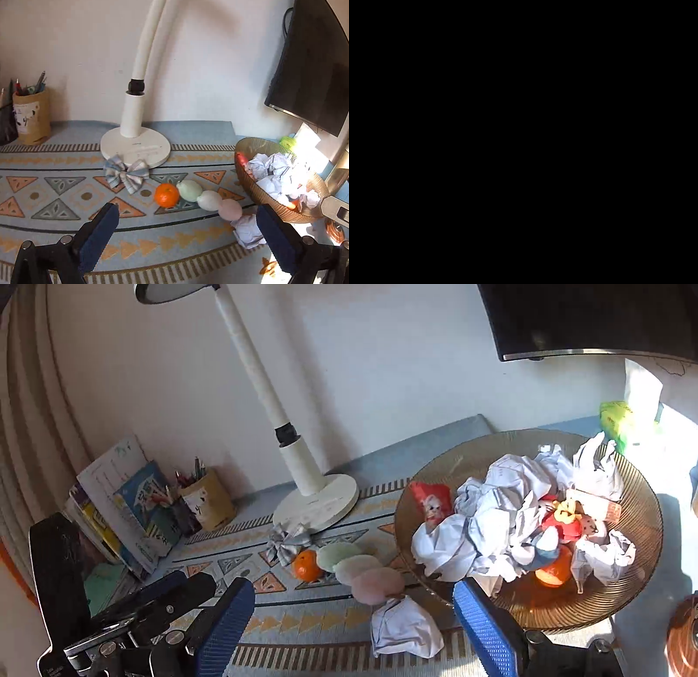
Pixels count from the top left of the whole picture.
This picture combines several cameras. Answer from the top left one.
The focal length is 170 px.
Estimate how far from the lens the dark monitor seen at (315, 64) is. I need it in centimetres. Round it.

37 cm

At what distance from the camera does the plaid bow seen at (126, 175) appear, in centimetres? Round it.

27 cm

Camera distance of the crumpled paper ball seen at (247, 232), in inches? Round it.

8 in

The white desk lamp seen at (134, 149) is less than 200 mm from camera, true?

No

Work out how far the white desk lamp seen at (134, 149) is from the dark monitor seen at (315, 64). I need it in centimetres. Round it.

64 cm

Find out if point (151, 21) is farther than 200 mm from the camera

Yes

